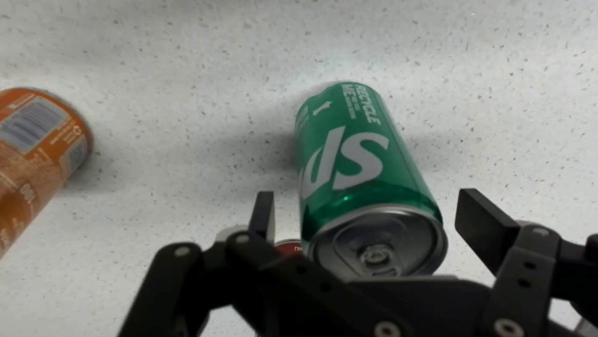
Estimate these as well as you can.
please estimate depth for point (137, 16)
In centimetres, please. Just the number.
17.6
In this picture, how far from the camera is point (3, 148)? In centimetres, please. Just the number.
15.9
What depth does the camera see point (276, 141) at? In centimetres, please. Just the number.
22.2
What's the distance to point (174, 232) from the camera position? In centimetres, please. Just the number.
27.1
